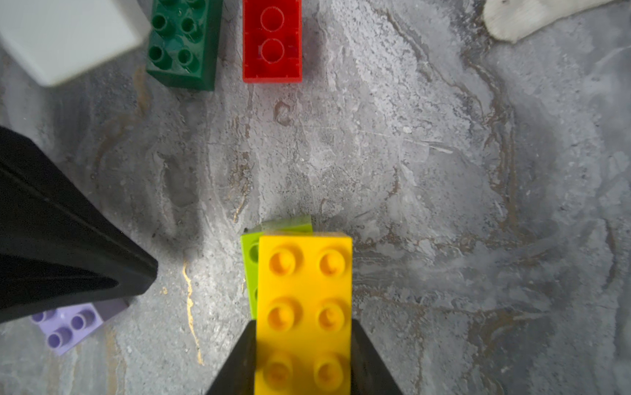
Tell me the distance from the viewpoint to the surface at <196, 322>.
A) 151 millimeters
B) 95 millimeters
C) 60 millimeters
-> A) 151 millimeters
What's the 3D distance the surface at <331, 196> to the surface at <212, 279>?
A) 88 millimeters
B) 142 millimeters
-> A) 88 millimeters
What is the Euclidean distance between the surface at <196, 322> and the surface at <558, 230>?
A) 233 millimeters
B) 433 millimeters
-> A) 233 millimeters
